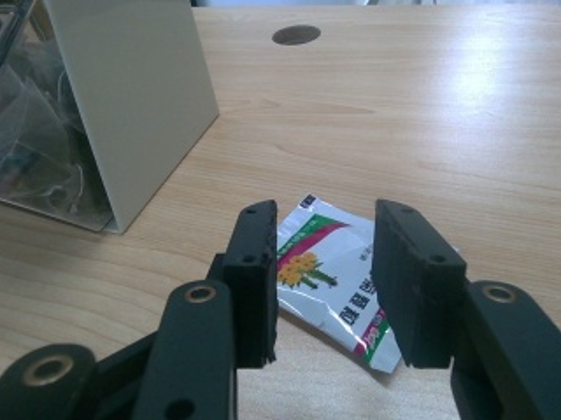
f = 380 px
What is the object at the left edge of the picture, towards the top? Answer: It is a light grey open container with clear plastic bags inside.
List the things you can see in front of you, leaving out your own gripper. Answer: Sachet, grey container, clear plastic bags, wooden table
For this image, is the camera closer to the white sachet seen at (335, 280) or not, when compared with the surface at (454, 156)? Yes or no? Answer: Yes.
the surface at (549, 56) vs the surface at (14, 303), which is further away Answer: The surface at (549, 56).
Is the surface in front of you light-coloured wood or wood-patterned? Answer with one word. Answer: Yes
